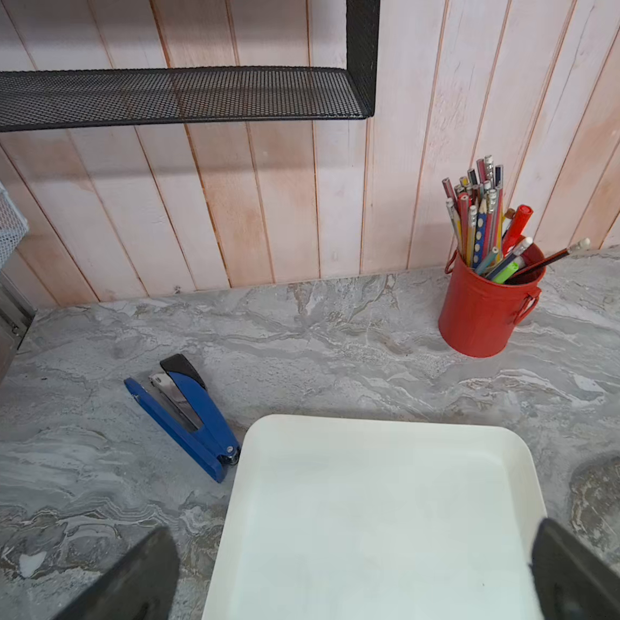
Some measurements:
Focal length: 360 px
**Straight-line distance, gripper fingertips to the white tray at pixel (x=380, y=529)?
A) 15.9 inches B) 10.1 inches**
B

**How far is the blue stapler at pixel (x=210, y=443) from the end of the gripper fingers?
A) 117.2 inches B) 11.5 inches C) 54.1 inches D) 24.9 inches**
B

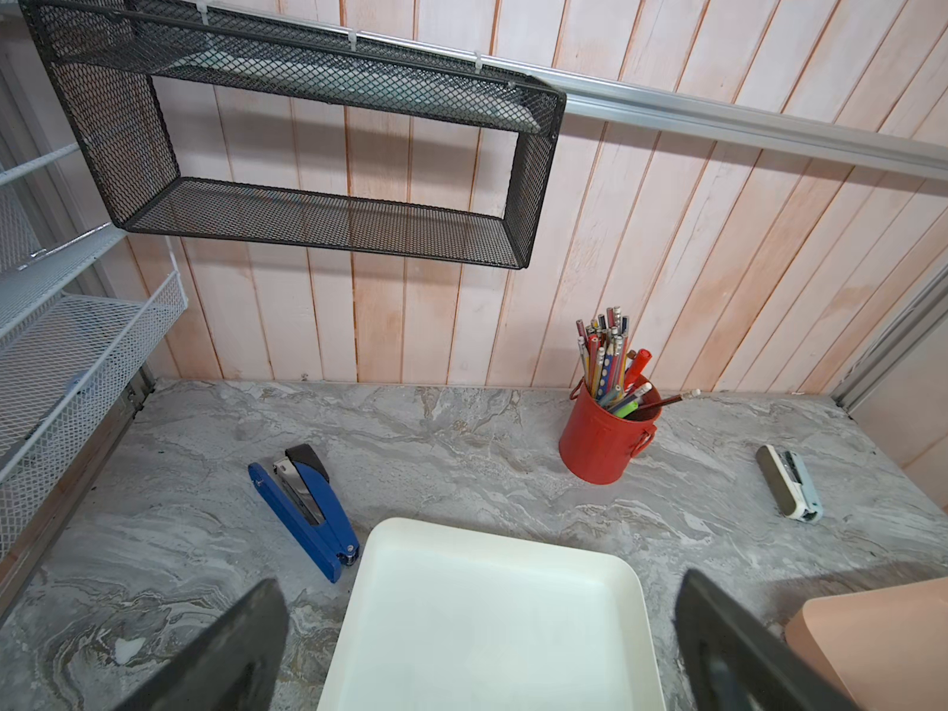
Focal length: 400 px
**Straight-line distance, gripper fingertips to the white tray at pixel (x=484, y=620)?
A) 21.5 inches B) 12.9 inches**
B

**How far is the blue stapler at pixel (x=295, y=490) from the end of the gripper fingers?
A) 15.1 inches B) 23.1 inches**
A

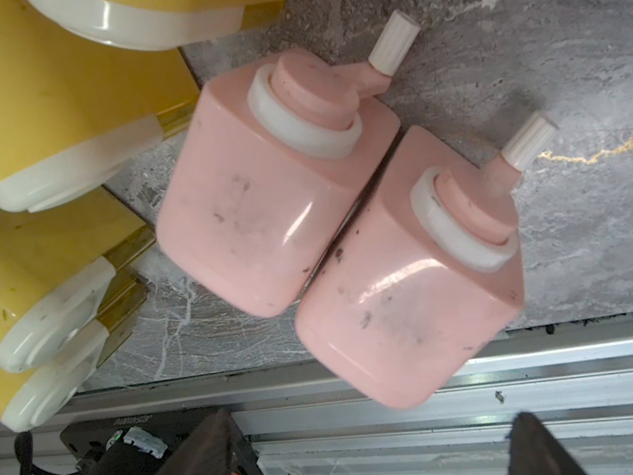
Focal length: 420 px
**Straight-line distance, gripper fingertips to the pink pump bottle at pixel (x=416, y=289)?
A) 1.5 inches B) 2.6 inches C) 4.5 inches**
A

